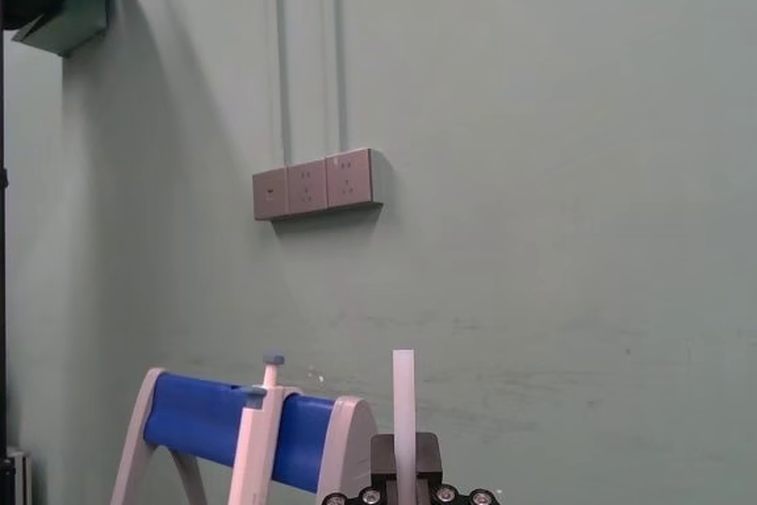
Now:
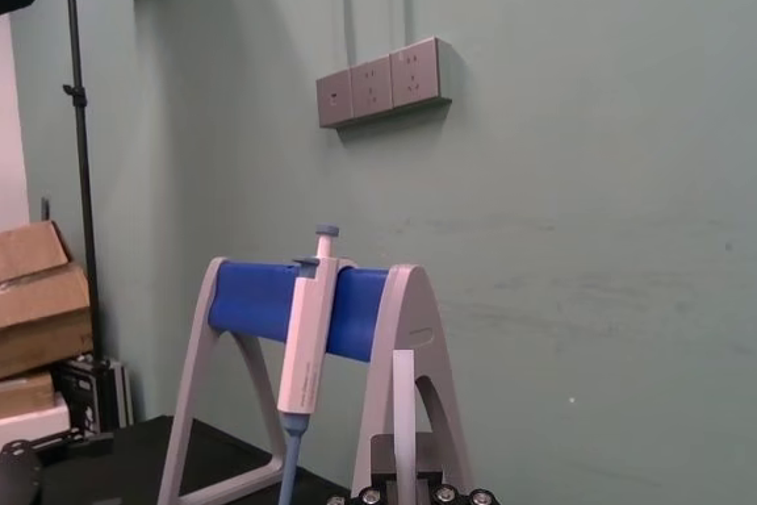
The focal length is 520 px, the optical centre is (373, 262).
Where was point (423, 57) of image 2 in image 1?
[357, 164]
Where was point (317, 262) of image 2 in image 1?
[264, 392]
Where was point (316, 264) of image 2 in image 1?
[263, 395]
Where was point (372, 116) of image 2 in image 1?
[307, 213]
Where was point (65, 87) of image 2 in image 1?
out of view
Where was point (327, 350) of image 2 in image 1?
[273, 477]
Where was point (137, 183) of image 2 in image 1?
[54, 258]
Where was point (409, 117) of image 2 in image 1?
[342, 216]
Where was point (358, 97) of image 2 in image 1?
[293, 195]
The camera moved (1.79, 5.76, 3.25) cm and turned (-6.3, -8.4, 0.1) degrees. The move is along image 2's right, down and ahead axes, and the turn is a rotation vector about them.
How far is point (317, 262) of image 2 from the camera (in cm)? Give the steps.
In image 1: (264, 392)
Lens distortion: small
With the camera's turn undone = (264, 392) rotated by (6.3, 8.4, -0.1) degrees = (343, 331)
Shift in y = 331 - 262 = 69 px
Pixels from centre = 331 - 262 = 69 px
Depth = (focal length · move down - pixels from centre · move ahead) / shift = (520 · 5.76 - 69 · 3.25) / 69 = (2995.2 - 224.25) / 69 = 2770.95 / 69 = 40.2 cm
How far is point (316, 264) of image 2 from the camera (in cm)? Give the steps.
In image 1: (263, 395)
Lens distortion: small
With the camera's turn undone = (263, 395) rotated by (6.3, 8.4, -0.1) degrees = (343, 334)
Shift in y = 334 - 264 = 70 px
Pixels from centre = 334 - 262 = 72 px
Depth = (focal length · move down - pixels from centre · move ahead) / shift = (520 · 5.76 - 72 · 3.25) / 70 = (2995.2 - 234) / 70 = 2761.2 / 70 = 39.4 cm
